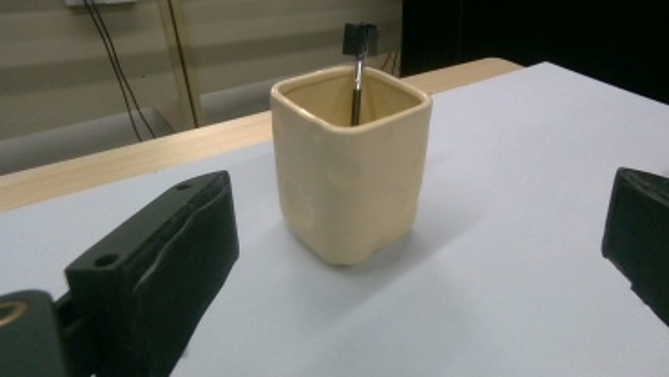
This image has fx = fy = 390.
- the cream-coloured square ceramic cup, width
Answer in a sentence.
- The estimated width of the cream-coloured square ceramic cup is 9.5 cm.
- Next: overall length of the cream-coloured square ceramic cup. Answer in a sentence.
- The longest visible dimension of the cream-coloured square ceramic cup is 13.5 cm.
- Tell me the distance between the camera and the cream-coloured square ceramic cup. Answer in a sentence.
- From the lens, the cream-coloured square ceramic cup is about 21.3 cm away.
